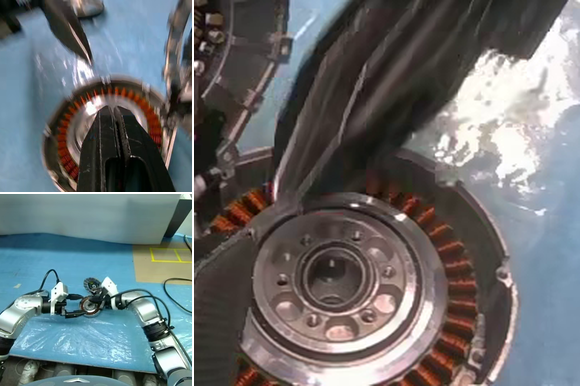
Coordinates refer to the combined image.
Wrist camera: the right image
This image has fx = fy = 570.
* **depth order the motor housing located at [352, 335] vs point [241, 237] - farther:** the motor housing located at [352, 335]
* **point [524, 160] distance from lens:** 23.2 centimetres
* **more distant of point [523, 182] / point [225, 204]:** point [523, 182]
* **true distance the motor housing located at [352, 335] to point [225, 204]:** 5.3 centimetres
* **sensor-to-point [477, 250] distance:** 16.0 centimetres
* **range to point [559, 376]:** 17.6 centimetres
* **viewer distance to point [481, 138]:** 23.6 centimetres
